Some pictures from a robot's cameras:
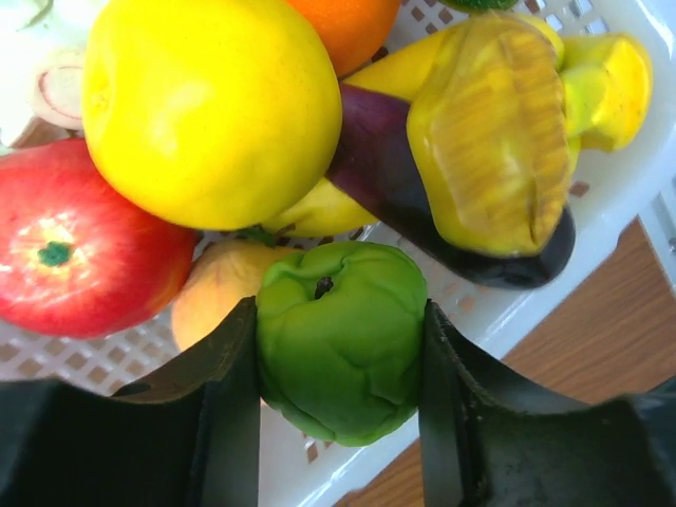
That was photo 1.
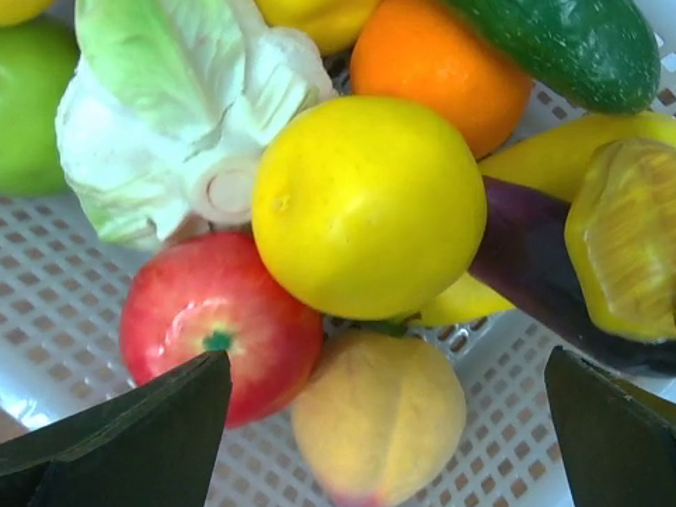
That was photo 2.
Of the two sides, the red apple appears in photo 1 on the left.
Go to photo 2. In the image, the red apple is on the left.
